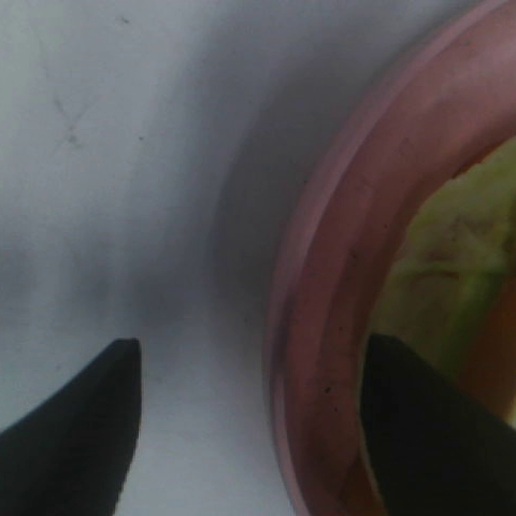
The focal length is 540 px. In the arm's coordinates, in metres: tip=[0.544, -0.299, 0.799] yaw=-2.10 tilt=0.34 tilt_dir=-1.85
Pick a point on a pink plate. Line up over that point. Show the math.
Pink plate: pixel (512, 69)
Spot straight below the gripper: (205, 308)
Gap right in the image ≈ 0.088 m
Gap up in the image ≈ 0.068 m
Image right, in the arm's axes = (cos(yaw), sin(yaw)) = (cos(-2.10), sin(-2.10)) = (-0.505, -0.863)
Image up, in the arm's axes = (-sin(yaw), cos(yaw)) = (0.863, -0.505)
Move = gap right × image right + gap up × image up = 0.088 × (-0.505, -0.863) + 0.068 × (0.863, -0.505) = (0.014, -0.110) m
Goal = tip + move = (0.544, -0.299) + (0.014, -0.110) = (0.558, -0.409) m
Distance to move = √(0.014² + (-0.110)²) = 0.111 m
Lined up to begin with (within 0.02 m)? 0.111 ≥ 0.02, so no
